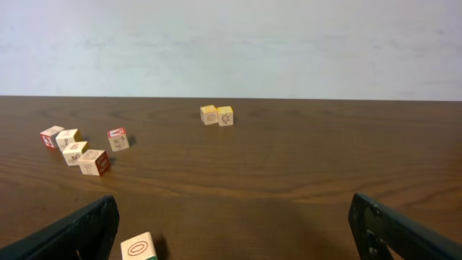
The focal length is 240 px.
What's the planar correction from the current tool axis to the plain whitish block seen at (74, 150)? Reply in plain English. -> In the tool frame, pointing the fingers straight at the plain whitish block seen at (74, 150) calls for a shift of 24.9cm to the left and 11.5cm down.
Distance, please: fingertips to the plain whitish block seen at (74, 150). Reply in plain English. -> The plain whitish block seen at (74, 150) is located 37.2cm from the end effector's fingertips.
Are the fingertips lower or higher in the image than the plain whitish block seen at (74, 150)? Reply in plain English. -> The fingertips are lower in the image.
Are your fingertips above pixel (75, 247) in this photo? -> Yes.
